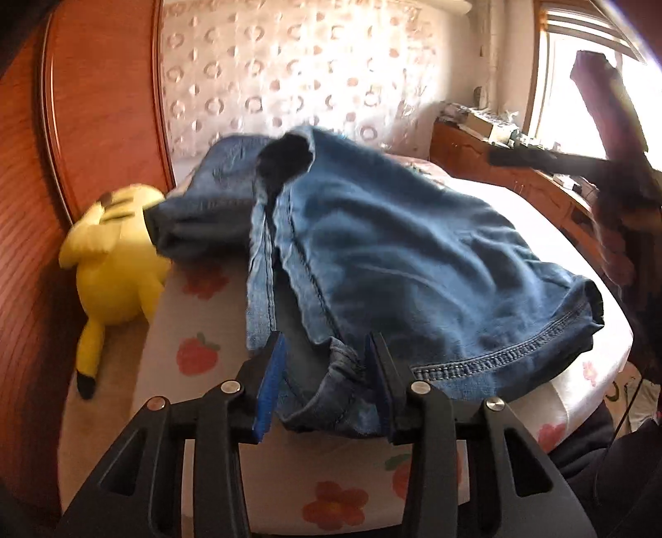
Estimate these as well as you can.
Input: Which of the two, pixel 257,328 or pixel 234,244, is further from the camera? Answer in JSON.
Output: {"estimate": "pixel 234,244"}
Input: How far back from the lens is pixel 209,158 in cm? Answer in JSON.
Output: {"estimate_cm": 31.8}
Input: i need the depth for pixel 243,152
(in cm) Answer in JSON.
Output: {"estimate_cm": 32.8}
Input: Report the depth value at pixel 444,201. (in cm) Answer in JSON.
Output: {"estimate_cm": 22.2}
Input: What is the depth value of pixel 121,320 in cm? Answer in JSON.
Output: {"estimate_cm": 36.5}
